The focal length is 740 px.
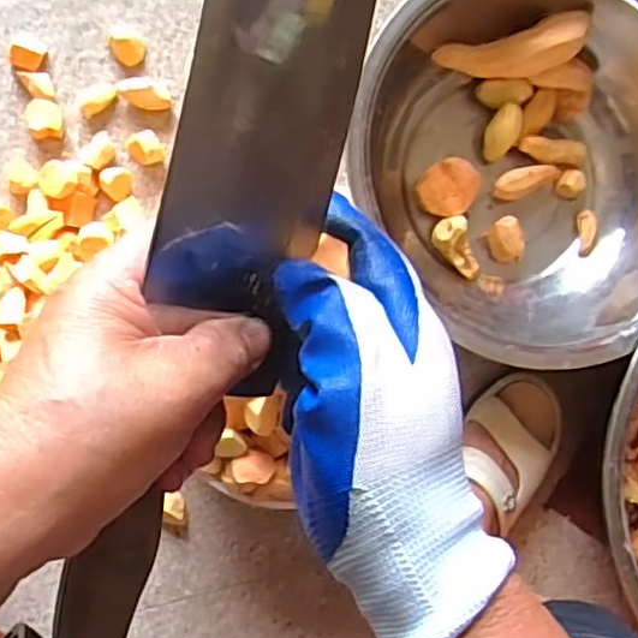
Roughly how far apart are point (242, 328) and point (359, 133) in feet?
1.208

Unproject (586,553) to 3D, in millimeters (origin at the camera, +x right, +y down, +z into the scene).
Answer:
(269, 235, 736)

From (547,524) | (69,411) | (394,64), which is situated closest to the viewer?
(69,411)

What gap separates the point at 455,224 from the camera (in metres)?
0.691

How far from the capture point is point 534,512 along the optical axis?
28.35 inches

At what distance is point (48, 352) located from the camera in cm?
20.7

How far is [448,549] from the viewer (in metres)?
0.227

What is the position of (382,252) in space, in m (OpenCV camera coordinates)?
(0.023, -0.024, 0.268)

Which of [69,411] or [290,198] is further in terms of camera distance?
[290,198]

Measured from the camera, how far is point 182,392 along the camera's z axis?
213 millimetres

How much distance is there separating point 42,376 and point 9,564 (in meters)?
0.050

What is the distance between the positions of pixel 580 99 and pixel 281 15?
58.4 centimetres

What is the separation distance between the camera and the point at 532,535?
0.718m

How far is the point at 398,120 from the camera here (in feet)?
2.181

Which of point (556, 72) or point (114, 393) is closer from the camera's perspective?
point (114, 393)

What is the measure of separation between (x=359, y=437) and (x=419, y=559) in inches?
1.64

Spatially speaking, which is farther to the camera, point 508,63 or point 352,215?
point 508,63

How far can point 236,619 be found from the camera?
2.229 feet

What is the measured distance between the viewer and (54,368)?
205mm

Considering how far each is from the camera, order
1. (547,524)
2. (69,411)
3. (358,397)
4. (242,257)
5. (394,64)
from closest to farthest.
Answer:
(69,411) < (358,397) < (242,257) < (394,64) < (547,524)

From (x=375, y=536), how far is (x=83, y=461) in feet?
0.297

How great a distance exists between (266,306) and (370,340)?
0.052 meters

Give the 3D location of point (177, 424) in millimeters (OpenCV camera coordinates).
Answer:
(-41, 31, 214)
